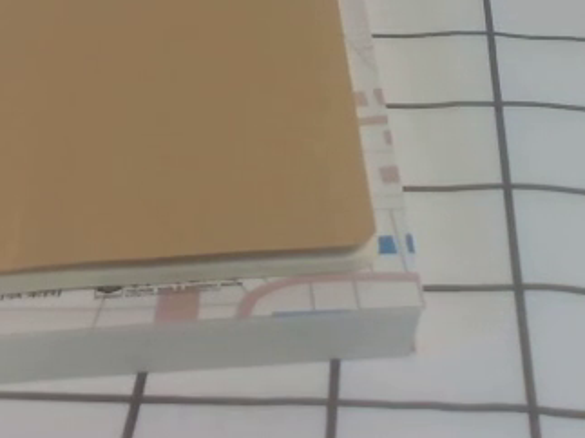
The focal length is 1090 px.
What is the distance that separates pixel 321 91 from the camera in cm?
32.2

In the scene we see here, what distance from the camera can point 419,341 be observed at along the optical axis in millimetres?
287

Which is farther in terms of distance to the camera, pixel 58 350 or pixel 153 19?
pixel 153 19

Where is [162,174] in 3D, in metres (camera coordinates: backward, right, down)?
(-0.298, -0.035, -0.012)

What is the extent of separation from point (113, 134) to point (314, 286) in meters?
0.077

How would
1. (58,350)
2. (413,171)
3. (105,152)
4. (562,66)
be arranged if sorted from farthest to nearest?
(562,66) > (413,171) > (105,152) > (58,350)

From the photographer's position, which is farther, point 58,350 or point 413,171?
point 413,171

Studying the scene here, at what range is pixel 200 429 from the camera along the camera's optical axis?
10.64 inches

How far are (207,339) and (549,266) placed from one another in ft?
0.323

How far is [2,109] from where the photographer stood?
0.323m

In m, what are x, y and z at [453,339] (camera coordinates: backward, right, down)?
(-0.288, 0.042, 0.032)

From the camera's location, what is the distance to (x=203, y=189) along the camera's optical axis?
0.293m

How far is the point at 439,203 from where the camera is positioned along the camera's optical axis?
325 mm

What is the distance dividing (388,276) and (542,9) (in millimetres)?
163

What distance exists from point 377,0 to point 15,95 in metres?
0.145

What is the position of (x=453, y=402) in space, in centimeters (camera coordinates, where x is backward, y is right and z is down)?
(-27.3, 4.0, 4.6)

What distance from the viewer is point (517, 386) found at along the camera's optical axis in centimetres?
27.6

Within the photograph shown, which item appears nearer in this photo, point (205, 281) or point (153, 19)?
point (205, 281)

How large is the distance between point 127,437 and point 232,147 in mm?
84

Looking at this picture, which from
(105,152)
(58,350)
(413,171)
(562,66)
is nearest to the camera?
(58,350)

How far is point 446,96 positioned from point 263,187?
96 mm

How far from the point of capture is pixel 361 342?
11.05 inches

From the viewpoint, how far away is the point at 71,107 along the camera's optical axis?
0.320 m
